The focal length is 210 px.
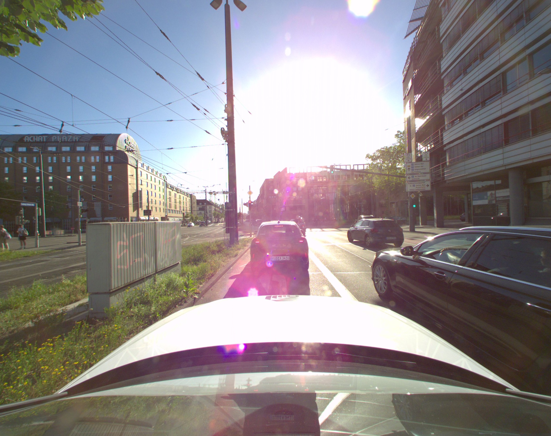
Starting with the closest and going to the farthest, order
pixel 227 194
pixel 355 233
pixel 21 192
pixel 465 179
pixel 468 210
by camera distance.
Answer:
pixel 227 194
pixel 355 233
pixel 465 179
pixel 468 210
pixel 21 192

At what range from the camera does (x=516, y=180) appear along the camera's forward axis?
43.6 feet

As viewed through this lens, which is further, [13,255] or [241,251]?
[13,255]

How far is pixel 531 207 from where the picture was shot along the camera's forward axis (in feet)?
43.8

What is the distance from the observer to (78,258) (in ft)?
34.0

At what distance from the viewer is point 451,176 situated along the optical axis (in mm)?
18145

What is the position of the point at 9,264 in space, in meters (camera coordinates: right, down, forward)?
(-12.47, 2.19, 9.53)

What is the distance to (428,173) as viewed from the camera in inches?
794

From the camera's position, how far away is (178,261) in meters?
5.37

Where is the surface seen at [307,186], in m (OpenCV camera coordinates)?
(10.51, -10.84, 75.94)

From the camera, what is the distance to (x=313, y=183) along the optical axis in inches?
2940

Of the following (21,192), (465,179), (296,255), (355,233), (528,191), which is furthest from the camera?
(21,192)

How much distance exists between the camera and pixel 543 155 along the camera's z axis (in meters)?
11.5

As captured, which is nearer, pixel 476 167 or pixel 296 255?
pixel 296 255

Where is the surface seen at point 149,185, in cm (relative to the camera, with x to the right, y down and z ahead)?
(-4674, -1102, 7427)

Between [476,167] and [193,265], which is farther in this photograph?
[476,167]

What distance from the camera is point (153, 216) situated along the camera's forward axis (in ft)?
251

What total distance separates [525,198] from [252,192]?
19.3m

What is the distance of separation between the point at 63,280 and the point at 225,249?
5.08 m

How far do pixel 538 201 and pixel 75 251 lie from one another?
30.3 meters

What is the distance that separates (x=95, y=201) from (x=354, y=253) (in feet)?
248

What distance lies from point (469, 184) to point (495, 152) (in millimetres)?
10432

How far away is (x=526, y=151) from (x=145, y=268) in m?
19.7
